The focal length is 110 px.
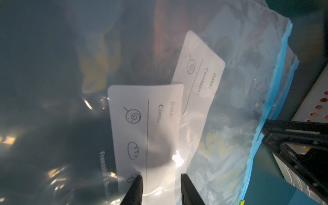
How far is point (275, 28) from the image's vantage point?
4.32 inches

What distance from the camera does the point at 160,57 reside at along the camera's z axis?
0.234ft

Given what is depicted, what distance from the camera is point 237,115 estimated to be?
0.126 metres

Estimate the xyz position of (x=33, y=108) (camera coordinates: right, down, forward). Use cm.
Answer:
(-6.0, -0.1, 5.4)

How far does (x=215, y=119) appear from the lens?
0.112 m

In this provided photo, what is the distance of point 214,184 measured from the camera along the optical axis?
14.6 cm

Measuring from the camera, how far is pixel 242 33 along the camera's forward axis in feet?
0.308

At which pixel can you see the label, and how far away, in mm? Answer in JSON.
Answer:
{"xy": [142, 115], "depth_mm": 76}

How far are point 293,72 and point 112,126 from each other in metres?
0.230

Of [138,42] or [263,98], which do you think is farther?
[263,98]

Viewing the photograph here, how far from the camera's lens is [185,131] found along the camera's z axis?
0.098 metres

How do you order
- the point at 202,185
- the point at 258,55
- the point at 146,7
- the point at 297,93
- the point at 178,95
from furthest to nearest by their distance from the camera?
the point at 297,93 → the point at 202,185 → the point at 258,55 → the point at 178,95 → the point at 146,7

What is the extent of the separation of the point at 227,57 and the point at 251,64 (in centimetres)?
3.5

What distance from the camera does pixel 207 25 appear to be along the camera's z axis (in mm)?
77

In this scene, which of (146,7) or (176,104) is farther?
(176,104)

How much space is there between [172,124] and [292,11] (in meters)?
0.161

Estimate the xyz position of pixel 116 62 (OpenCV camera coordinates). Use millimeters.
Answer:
(-25, -25, 63)

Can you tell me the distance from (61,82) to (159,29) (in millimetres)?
58
